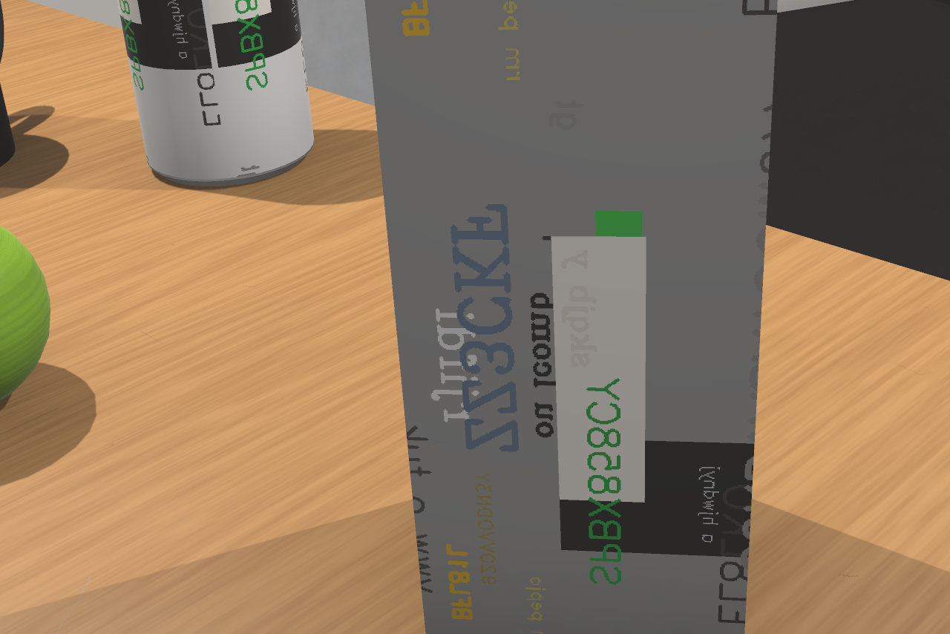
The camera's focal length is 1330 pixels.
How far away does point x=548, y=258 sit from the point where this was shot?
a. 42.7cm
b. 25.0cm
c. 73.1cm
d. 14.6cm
b

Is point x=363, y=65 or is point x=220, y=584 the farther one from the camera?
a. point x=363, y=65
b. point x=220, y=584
a

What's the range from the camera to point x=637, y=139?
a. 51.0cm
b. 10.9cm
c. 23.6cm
c

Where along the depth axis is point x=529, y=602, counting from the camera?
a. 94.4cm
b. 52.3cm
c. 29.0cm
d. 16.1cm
c

